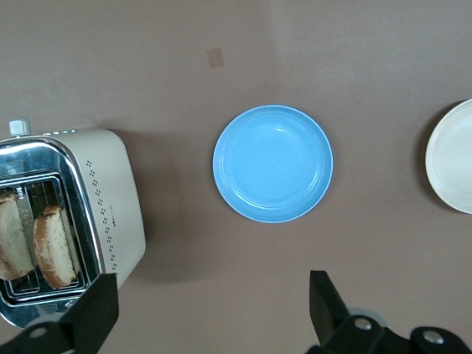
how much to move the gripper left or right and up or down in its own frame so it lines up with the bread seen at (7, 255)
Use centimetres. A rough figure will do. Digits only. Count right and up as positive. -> (-25, -7)
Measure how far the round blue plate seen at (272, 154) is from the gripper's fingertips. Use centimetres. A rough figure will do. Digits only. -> 40
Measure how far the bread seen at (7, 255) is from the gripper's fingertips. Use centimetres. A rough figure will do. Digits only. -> 33
